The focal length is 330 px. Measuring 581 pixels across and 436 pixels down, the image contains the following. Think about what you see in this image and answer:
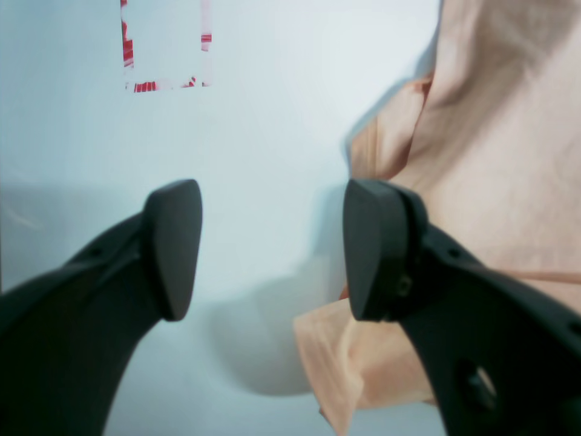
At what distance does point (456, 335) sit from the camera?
75 millimetres

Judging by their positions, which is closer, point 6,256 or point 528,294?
point 528,294

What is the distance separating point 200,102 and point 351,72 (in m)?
0.128

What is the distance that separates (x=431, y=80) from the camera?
0.800 ft

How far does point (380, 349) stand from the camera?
23.4 centimetres

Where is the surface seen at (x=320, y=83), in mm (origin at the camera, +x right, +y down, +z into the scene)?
(23, -106, 261)

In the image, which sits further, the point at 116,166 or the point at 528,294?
the point at 116,166

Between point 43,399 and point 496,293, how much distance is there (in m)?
0.086

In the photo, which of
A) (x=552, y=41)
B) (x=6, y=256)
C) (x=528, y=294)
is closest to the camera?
(x=528, y=294)

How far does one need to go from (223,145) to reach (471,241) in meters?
0.206

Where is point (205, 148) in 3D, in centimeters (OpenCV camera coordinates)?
(-7.3, -6.0, 28.0)

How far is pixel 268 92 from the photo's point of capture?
10.60 inches

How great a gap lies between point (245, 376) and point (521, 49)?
1.051ft

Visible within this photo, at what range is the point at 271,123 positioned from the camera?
26.9 cm

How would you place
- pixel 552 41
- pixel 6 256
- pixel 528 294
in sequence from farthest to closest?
pixel 6 256, pixel 552 41, pixel 528 294

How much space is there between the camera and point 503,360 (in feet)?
0.205

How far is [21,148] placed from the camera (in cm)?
31.5

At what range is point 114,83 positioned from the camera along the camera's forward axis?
29.6cm

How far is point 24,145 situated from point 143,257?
1.098ft

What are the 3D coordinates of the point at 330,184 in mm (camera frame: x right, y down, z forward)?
(31, -26, 258)

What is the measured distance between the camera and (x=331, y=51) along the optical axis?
0.259 metres

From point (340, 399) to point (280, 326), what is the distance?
0.083 meters

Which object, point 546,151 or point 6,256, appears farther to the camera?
point 6,256
